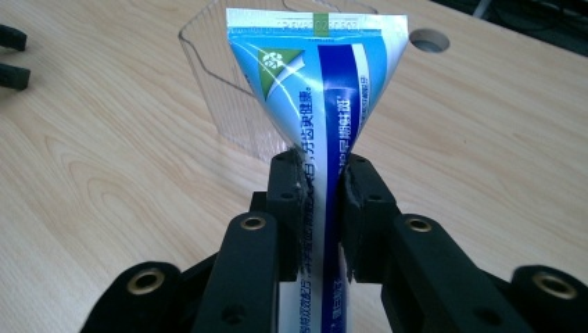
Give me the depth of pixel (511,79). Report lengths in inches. 13.2 inches
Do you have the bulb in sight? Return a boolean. false
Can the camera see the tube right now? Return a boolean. true
